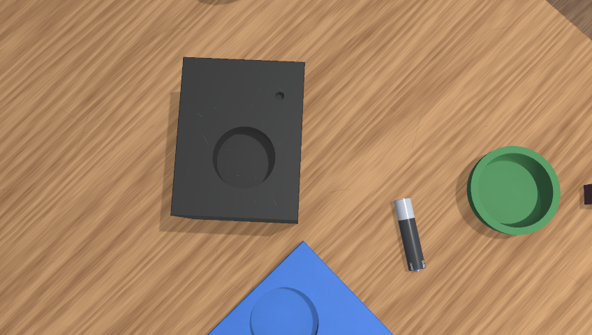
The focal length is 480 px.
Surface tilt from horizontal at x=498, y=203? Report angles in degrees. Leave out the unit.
0
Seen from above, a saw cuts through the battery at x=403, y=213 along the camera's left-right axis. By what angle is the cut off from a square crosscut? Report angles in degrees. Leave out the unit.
10
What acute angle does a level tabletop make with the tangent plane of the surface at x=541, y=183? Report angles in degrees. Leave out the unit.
74
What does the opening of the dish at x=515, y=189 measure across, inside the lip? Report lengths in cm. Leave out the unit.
4.5
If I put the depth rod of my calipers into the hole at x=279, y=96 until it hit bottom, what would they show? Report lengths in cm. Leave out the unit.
0.4
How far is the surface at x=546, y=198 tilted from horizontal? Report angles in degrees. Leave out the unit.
83
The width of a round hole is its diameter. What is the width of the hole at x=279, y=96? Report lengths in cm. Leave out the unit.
0.5
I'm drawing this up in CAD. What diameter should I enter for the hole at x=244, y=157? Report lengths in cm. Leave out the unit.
3.3
